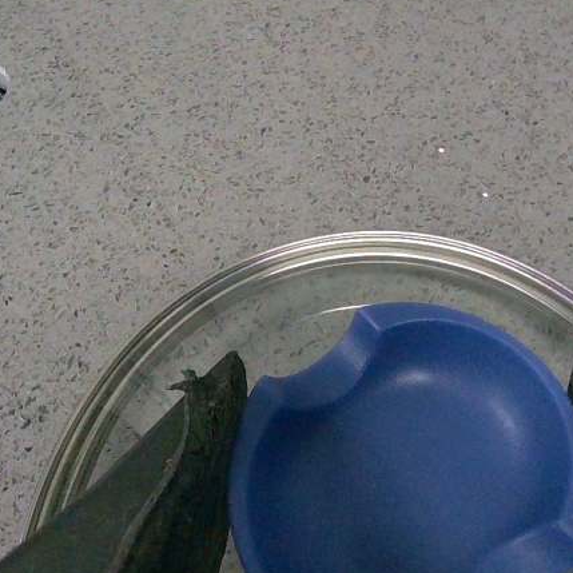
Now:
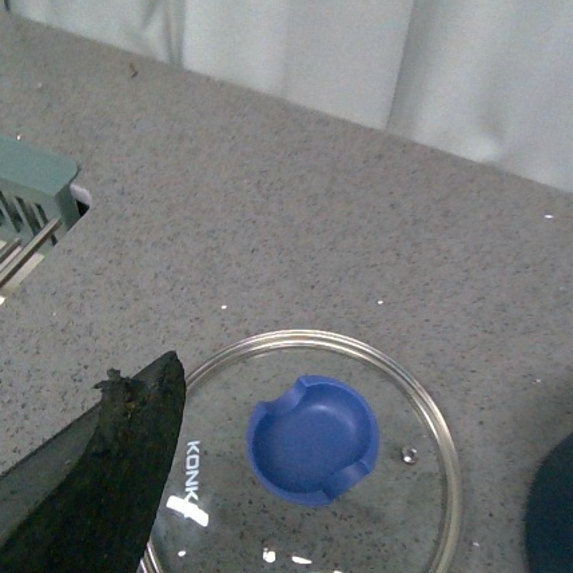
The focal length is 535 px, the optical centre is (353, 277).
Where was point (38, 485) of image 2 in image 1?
on the gripper
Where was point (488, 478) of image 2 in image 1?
out of view
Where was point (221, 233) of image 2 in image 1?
[210, 108]
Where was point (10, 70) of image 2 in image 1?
out of view
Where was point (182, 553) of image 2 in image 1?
out of view
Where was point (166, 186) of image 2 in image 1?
[123, 47]
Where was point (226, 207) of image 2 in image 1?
[217, 68]
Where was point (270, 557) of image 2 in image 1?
out of view
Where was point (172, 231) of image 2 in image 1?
[133, 114]
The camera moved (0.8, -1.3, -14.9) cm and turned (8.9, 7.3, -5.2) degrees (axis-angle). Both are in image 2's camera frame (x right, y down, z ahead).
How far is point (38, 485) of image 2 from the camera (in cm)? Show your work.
Same point in image 1: it moves with the camera, so can't triangulate
Depth by eye ≈ 6.6 cm
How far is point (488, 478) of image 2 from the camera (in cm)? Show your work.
Same point in image 1: out of view, so can't triangulate
Depth by eye ≈ 29.9 cm
